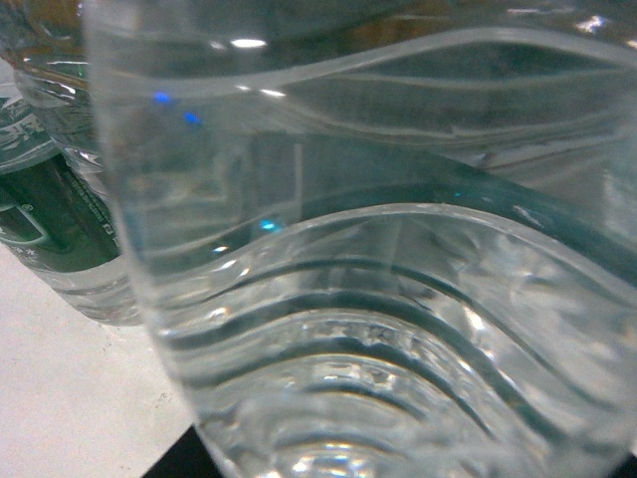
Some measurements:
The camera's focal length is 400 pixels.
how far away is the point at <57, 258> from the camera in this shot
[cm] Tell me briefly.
The camera is separated from the point at <57, 258> by 15.7 centimeters.

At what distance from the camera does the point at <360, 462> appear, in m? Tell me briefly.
Seen from the camera, the point at <360, 462> lies at a depth of 0.098 meters.

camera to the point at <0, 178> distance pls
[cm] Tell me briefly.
The point at <0, 178> sits 12.4 centimeters from the camera.

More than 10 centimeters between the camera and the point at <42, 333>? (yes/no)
Yes.

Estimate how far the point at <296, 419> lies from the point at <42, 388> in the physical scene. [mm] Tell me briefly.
The straight-line distance between the point at <42, 388> and the point at <296, 419> is 158 millimeters.

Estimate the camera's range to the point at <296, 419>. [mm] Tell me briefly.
The point at <296, 419> is at a depth of 122 millimeters.

